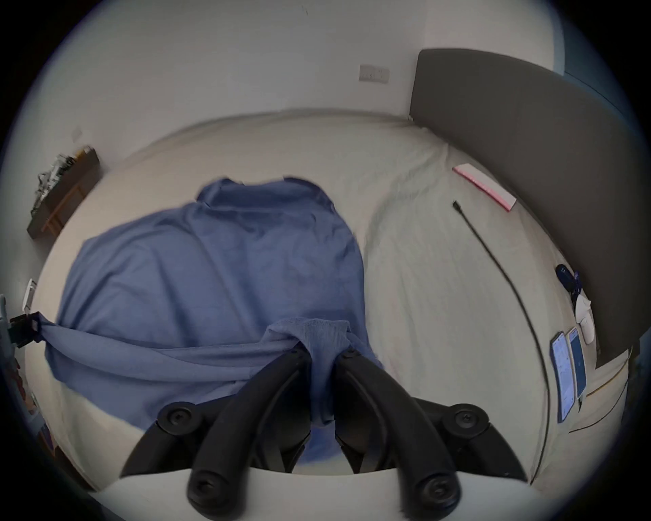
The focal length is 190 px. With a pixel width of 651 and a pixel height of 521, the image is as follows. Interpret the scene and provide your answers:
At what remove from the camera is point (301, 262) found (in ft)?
0.691

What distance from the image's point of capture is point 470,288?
8.11 inches

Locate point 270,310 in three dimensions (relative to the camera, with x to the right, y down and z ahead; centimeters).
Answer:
(-5.4, 4.8, 17.7)

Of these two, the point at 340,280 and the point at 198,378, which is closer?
the point at 198,378

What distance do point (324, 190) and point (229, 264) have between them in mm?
202

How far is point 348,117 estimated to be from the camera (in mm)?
716

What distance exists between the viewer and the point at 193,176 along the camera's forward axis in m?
0.365

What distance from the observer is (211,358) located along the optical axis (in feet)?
0.450

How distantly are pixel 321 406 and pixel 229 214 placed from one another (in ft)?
0.826

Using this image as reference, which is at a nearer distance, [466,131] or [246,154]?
[246,154]

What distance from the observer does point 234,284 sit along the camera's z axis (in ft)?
0.619

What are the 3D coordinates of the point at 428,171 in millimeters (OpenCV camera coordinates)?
(259, -227, 407)

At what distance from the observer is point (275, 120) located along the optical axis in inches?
26.15

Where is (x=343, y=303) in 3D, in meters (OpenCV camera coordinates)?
(0.017, 0.042, 0.183)

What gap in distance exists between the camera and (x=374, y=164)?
0.395 meters

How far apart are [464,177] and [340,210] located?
429 millimetres

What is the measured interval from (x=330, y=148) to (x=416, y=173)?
0.742 feet

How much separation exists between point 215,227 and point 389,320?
244mm

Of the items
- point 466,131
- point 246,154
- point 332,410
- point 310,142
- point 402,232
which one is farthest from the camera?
point 466,131

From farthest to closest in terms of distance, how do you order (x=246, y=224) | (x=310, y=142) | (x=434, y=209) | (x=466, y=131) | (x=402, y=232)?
(x=466, y=131)
(x=310, y=142)
(x=434, y=209)
(x=402, y=232)
(x=246, y=224)

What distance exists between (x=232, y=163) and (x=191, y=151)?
29.2 cm

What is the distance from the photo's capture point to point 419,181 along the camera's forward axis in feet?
1.192

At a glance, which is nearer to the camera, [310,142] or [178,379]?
[178,379]
